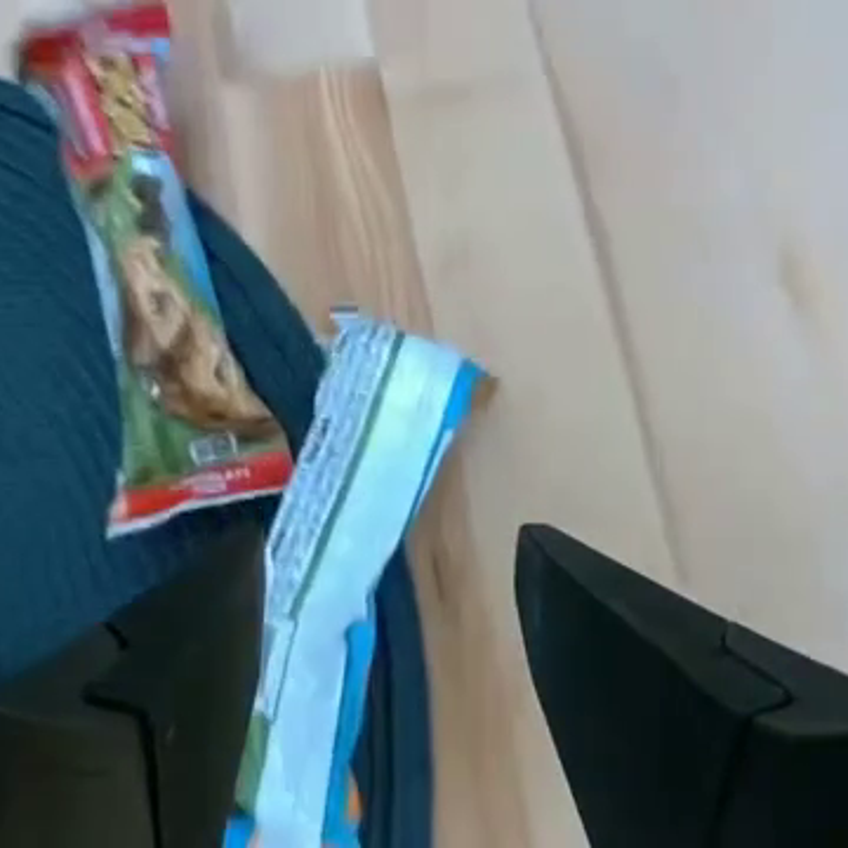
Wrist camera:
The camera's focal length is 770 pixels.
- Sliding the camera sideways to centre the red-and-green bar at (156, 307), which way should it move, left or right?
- left
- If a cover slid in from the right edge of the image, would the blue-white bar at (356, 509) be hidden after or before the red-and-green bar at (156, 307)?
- before
